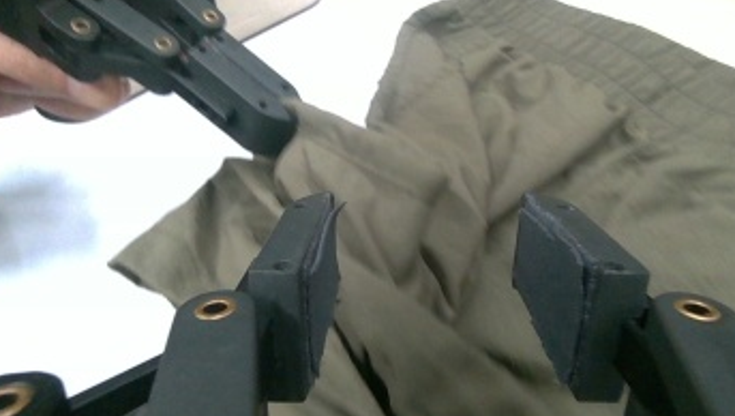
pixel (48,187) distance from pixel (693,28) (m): 0.449
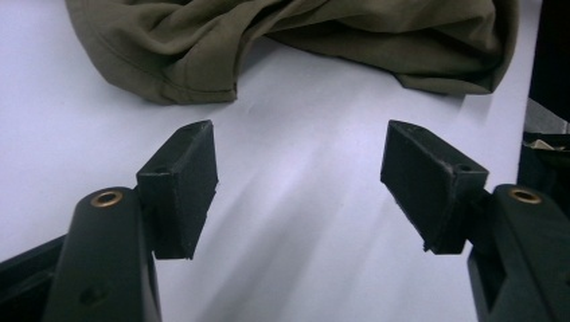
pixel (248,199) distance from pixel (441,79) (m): 0.145
